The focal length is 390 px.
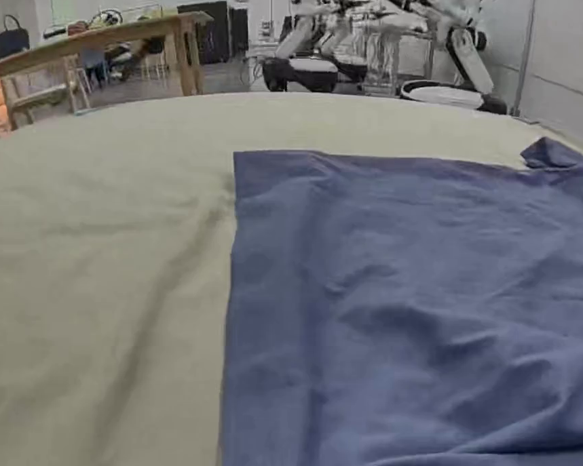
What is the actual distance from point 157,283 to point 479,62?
8.958 feet

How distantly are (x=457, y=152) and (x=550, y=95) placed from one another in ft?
9.608

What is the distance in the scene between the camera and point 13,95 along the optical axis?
96.31 inches

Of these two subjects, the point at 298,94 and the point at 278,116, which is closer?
the point at 278,116

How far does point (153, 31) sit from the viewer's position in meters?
1.541

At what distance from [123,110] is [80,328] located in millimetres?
897

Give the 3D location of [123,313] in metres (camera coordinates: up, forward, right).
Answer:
(-0.046, 0.223, -0.105)

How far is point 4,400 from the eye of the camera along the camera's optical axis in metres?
0.158

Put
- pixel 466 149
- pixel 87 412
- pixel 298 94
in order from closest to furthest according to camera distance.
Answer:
1. pixel 87 412
2. pixel 466 149
3. pixel 298 94

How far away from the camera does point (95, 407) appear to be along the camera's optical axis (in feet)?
0.528

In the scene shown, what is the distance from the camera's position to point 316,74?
3.536m

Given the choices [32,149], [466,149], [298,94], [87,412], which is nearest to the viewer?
[87,412]

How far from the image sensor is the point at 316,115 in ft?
2.474

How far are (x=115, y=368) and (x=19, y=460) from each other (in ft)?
0.234

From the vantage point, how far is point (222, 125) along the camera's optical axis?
0.684 metres

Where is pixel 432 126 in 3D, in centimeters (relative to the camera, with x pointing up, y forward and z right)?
(22.3, 73.3, 27.3)

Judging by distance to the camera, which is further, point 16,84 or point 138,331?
point 16,84

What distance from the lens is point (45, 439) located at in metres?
0.142

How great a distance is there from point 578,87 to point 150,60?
607.2cm

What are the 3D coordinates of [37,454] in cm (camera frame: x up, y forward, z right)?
(-9.6, 13.5, -12.3)

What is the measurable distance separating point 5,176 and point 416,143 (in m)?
0.684

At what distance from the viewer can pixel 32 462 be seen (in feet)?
0.428
